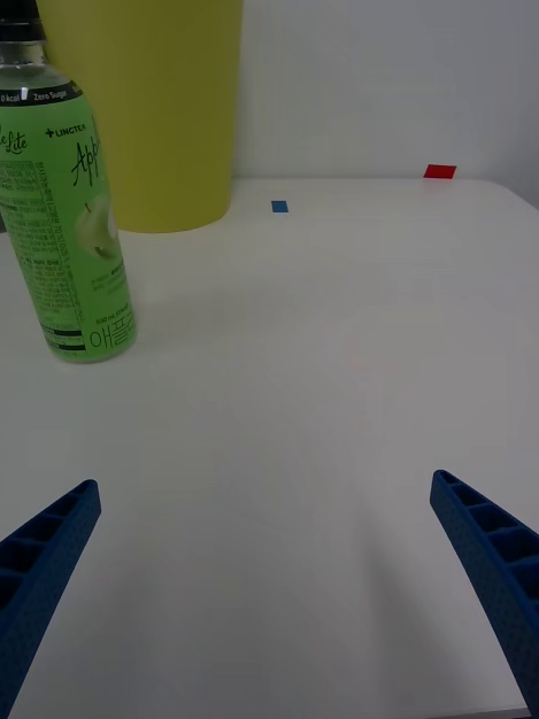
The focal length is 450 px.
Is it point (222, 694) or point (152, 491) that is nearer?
point (222, 694)

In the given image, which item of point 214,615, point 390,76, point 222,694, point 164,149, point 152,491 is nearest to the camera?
point 222,694

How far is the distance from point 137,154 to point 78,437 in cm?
29.0

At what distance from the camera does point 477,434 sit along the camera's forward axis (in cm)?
27.7

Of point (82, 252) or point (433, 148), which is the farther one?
point (433, 148)

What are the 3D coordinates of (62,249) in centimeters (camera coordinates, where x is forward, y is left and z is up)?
(25.5, 11.8, 6.3)

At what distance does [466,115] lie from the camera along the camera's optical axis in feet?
2.01

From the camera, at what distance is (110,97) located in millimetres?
389

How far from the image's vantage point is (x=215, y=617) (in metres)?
0.19

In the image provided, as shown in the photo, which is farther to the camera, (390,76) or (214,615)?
(390,76)

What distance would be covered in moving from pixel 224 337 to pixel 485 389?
0.620ft

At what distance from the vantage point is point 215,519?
0.742ft

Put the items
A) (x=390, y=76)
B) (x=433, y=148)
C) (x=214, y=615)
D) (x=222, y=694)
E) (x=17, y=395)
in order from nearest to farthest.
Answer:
(x=222, y=694)
(x=214, y=615)
(x=17, y=395)
(x=390, y=76)
(x=433, y=148)

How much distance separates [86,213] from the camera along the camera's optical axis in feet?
0.83

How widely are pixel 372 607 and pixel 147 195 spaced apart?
1.353ft

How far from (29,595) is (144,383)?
0.706 ft

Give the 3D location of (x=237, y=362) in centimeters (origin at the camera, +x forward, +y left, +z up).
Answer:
(32.2, 2.3, -0.2)

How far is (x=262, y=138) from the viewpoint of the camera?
0.60 meters

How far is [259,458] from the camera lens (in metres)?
0.26

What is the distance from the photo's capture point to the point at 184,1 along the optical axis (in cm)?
35.4

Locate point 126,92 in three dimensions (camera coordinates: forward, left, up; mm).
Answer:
(386, 124, 232)

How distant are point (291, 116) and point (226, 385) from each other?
17.41 inches

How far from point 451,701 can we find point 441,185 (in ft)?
2.08
